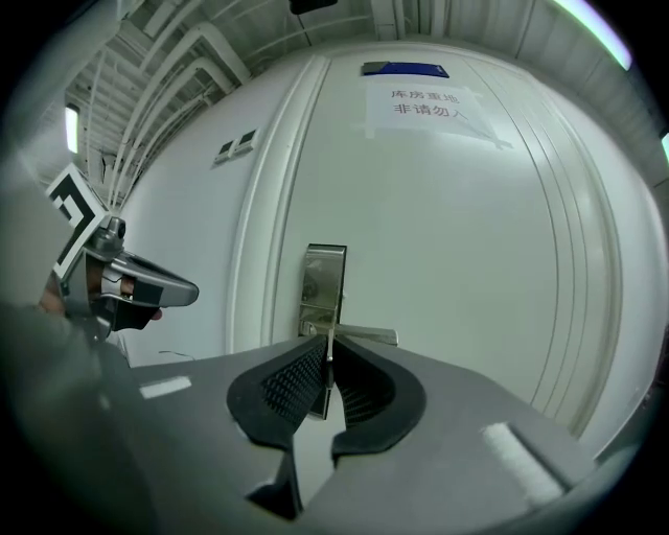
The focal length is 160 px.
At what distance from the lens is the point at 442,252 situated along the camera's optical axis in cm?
21.3

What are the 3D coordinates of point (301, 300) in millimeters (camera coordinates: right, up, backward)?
(-56, -63, -258)

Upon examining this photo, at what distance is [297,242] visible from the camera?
0.282 m

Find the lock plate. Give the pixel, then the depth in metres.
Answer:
(322, 277), 0.253 metres

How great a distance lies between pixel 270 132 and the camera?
0.325m

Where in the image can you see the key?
[330, 354]

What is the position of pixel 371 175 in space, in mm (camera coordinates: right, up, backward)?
(66, 158, -259)

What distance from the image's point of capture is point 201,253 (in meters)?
0.375

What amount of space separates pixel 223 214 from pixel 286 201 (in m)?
0.211

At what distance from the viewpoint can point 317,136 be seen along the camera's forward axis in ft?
1.004

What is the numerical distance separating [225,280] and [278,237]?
17.8cm

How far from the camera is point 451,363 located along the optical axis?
18.7 centimetres

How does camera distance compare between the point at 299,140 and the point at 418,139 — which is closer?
the point at 418,139

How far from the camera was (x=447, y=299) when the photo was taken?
203 millimetres

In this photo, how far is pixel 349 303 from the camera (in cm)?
24.3

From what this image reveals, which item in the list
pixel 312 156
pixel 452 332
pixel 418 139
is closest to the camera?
pixel 452 332

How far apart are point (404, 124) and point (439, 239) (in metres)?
0.258

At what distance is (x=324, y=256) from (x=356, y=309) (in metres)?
0.100

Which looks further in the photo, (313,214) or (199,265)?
(199,265)
